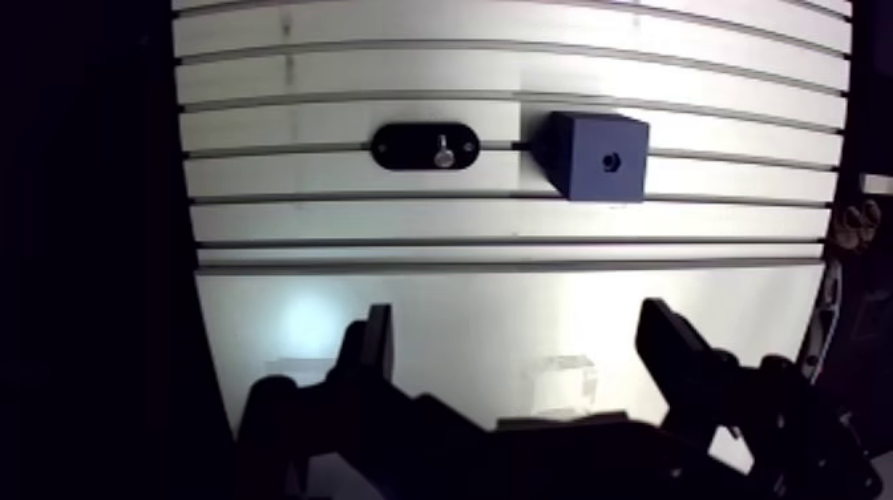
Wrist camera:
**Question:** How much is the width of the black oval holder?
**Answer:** 45 millimeters

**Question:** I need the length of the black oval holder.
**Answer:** 107 millimeters

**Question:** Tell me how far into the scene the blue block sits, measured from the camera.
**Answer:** 421 millimeters

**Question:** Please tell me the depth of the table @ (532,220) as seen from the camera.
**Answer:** 521 millimeters

